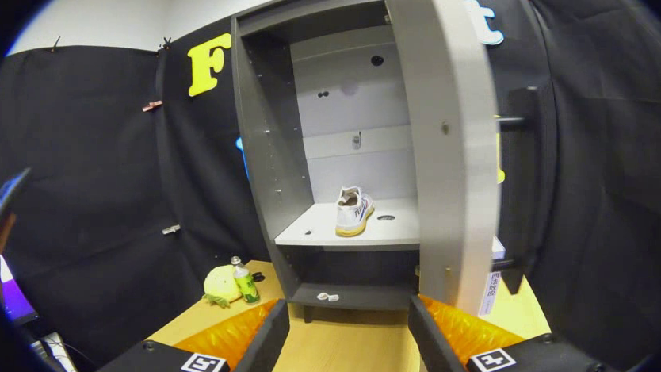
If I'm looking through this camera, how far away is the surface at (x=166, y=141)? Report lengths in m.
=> 1.063 meters
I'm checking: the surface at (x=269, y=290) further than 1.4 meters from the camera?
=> No
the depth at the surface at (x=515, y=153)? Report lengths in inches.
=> 33.1 inches
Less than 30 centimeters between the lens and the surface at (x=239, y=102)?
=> No
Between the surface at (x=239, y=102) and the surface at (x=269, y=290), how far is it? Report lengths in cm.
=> 74.7 centimeters
